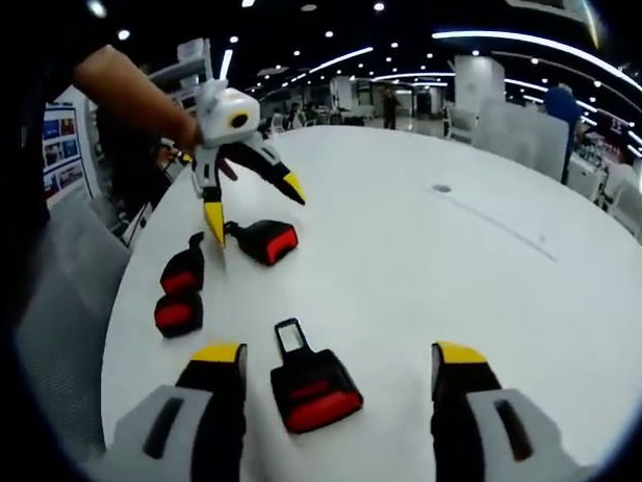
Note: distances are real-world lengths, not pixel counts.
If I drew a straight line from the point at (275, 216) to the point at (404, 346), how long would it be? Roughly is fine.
27 centimetres
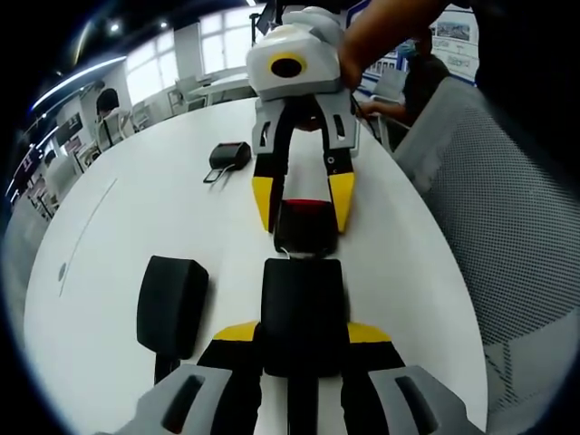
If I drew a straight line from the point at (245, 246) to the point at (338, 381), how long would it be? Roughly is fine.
13 centimetres
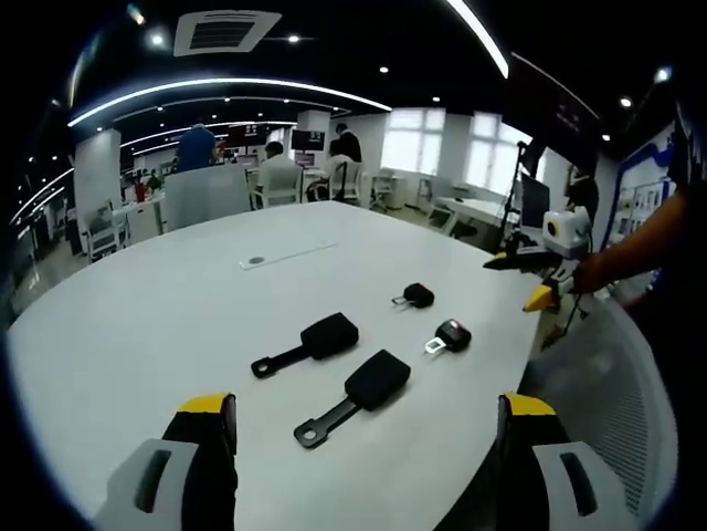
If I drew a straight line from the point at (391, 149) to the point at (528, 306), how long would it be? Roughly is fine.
565 centimetres
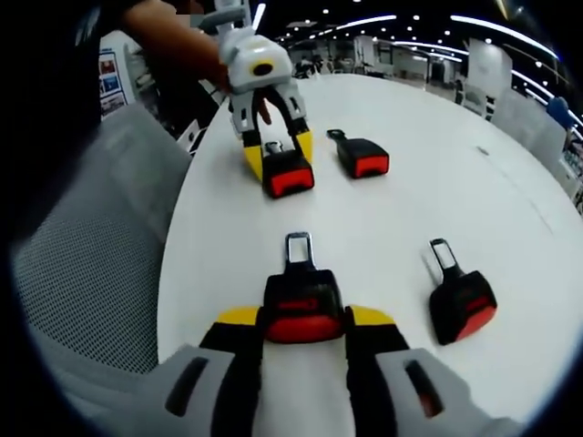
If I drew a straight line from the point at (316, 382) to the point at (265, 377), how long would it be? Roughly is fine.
3 centimetres
